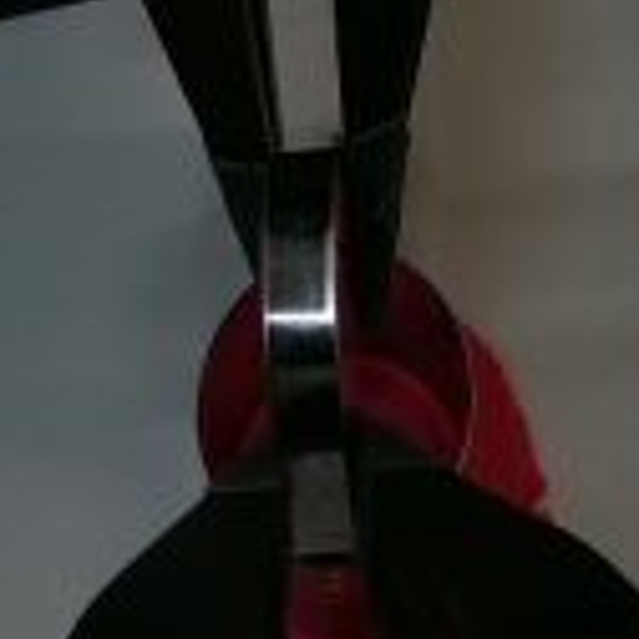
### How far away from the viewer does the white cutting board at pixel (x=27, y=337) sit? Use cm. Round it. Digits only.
23

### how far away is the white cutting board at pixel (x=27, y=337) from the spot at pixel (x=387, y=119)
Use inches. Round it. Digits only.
5

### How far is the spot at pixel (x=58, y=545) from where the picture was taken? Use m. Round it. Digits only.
0.20

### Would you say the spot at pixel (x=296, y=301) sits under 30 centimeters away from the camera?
yep

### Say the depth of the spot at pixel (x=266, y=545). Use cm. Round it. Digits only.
10

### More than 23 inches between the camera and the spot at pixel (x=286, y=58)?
nope

